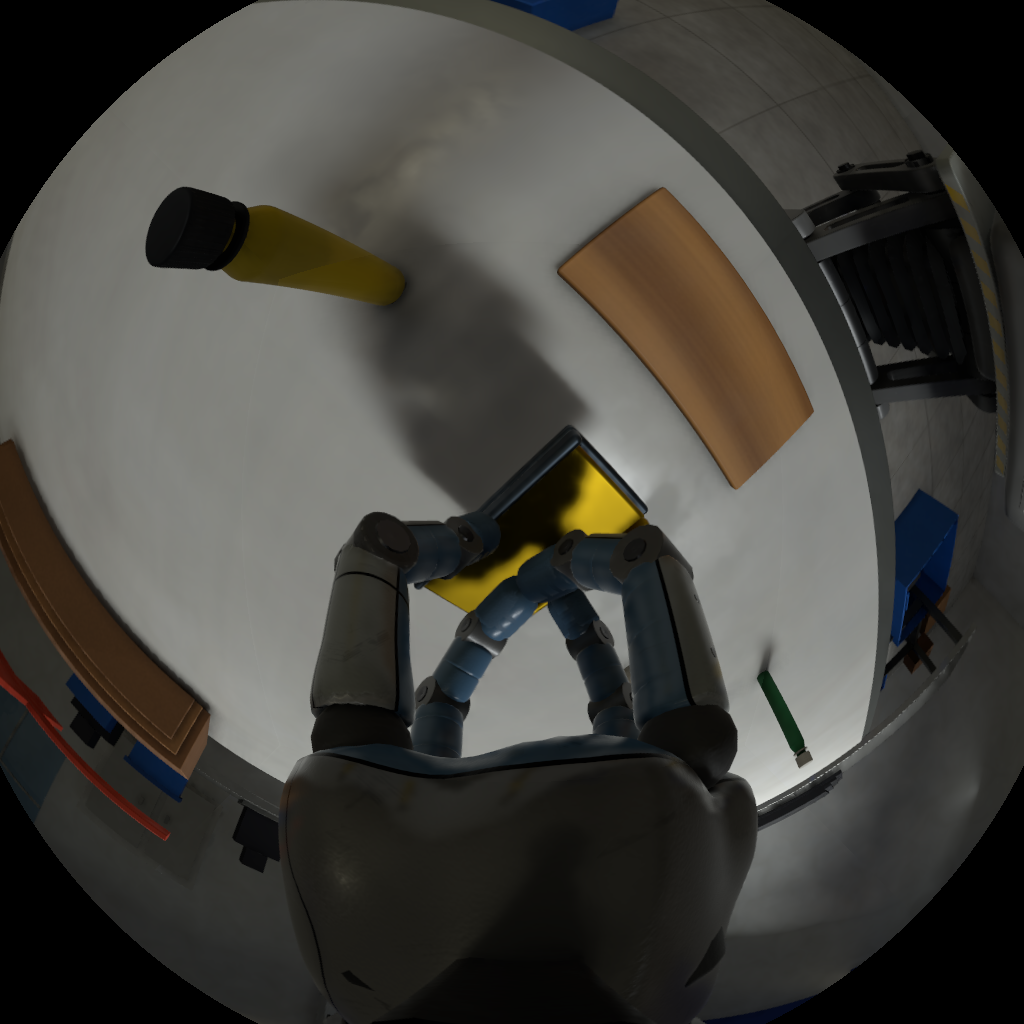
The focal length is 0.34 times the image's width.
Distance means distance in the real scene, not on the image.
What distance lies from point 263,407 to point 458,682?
7.69 inches

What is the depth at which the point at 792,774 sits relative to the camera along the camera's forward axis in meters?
0.58

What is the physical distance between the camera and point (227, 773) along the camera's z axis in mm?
2067

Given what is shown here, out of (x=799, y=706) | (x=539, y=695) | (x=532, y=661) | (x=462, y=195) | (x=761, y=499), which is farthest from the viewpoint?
(x=799, y=706)

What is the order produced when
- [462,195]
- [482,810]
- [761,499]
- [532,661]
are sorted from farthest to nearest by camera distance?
[532,661] → [761,499] → [462,195] → [482,810]

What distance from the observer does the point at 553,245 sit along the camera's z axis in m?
0.13

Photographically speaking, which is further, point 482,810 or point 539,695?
point 539,695

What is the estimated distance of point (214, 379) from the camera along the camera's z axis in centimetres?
15.8

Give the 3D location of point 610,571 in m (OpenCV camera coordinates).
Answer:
(0.023, 0.014, 0.077)

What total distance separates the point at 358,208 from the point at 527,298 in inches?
4.28

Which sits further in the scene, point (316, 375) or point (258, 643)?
point (258, 643)

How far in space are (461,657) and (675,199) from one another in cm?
22.6

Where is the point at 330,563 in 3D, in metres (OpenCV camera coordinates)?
(-0.129, 0.037, 0.220)

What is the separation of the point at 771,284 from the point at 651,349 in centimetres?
9.8

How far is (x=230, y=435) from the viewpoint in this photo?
6.96 inches

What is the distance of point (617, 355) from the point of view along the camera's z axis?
0.16 meters

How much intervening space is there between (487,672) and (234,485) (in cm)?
24.8

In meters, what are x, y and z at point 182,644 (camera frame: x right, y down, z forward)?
(-0.479, 0.193, 0.309)

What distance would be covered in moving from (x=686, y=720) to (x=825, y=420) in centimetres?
24.3

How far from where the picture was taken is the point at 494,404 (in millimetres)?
170

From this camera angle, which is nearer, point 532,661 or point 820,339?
point 820,339

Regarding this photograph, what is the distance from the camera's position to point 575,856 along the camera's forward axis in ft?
0.06

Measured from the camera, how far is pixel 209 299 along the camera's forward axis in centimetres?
13.3
